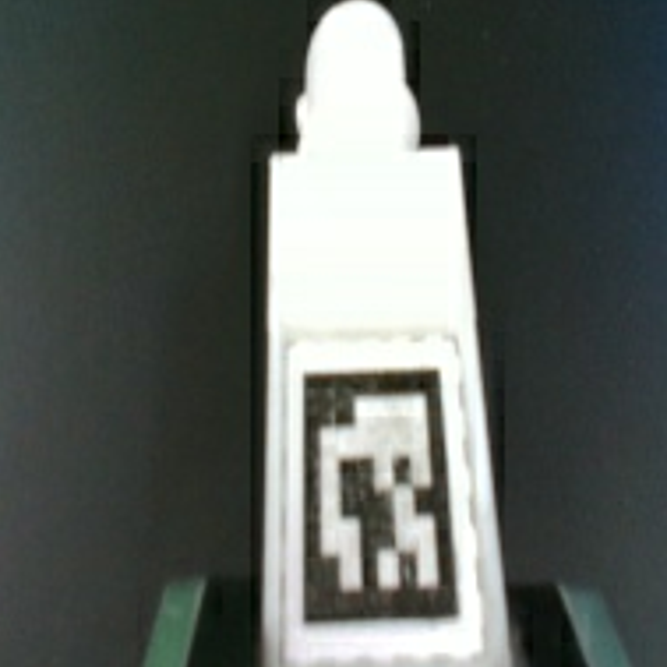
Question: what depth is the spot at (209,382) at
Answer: Approx. 11.2 centimetres

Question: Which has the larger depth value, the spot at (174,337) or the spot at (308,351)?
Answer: The spot at (174,337)

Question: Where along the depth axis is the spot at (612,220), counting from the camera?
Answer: Approx. 13.0 centimetres

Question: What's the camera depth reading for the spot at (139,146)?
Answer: Approx. 12.9 centimetres

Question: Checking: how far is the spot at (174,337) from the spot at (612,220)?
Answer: Approx. 10.0 centimetres

